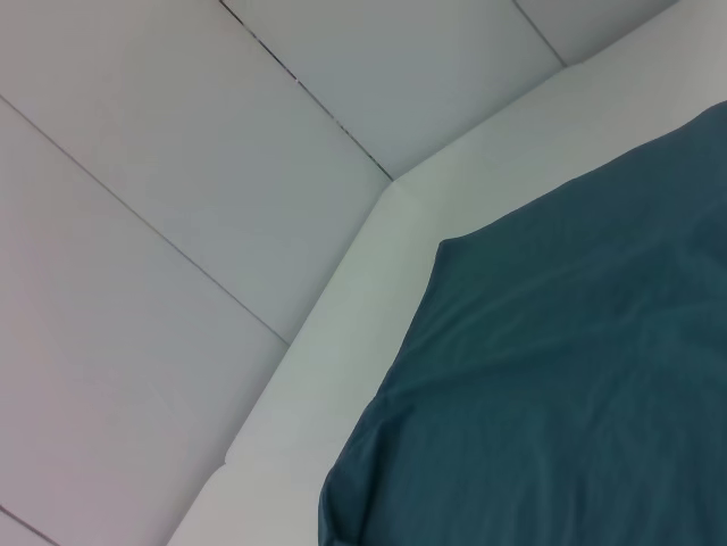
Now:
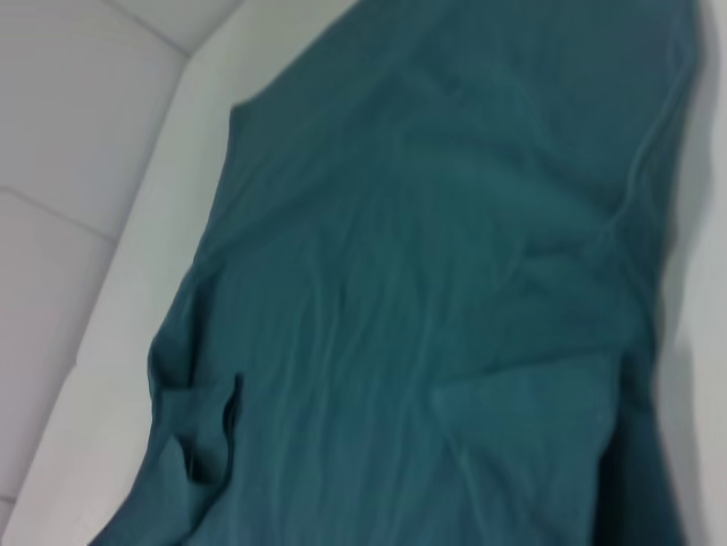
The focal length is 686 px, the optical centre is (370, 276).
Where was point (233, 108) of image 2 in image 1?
[442, 243]
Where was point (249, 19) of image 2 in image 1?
[464, 157]
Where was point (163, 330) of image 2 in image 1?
[340, 465]
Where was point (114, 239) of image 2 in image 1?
[286, 340]
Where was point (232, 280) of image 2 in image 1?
[423, 429]
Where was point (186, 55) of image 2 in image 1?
[390, 177]
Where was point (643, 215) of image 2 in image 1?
out of view
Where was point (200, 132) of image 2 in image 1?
[396, 256]
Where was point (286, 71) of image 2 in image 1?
[508, 217]
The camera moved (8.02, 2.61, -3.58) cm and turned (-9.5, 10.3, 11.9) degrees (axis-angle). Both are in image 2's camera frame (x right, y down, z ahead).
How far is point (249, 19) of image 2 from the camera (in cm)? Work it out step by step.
In image 1: (464, 157)
Lens distortion: small
With the camera's turn undone = (464, 157) rotated by (9.5, -10.3, -11.9) degrees = (302, 32)
Parallax in x = 302 − 249 = 53 px
Pixels from centre = 302 − 370 = -68 px
Depth = (focal length × move right − pixels from centre × move ahead) / parallax = (686 × 8.02 − (-68) × (-3.58)) / 53 = (5501.72 − 243.44) / 53 = 5258.28 / 53 = 99.2 cm
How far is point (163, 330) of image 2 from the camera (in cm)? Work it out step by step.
In image 1: (340, 465)
Lens distortion: small
With the camera's turn undone = (340, 465) rotated by (9.5, -10.3, -11.9) degrees = (246, 365)
Parallax in x = 246 − 163 = 83 px
Pixels from centre = 246 − 370 = -124 px
Depth = (focal length × move right − pixels from centre × move ahead) / parallax = (686 × 8.02 − (-124) × (-3.58)) / 83 = (5501.72 − 443.92) / 83 = 5057.8 / 83 = 60.9 cm
